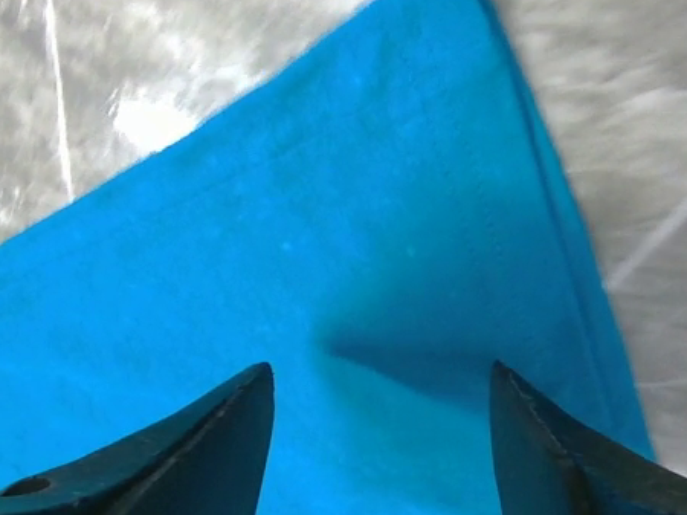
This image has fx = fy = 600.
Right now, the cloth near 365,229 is four centimetres from the gripper tips.
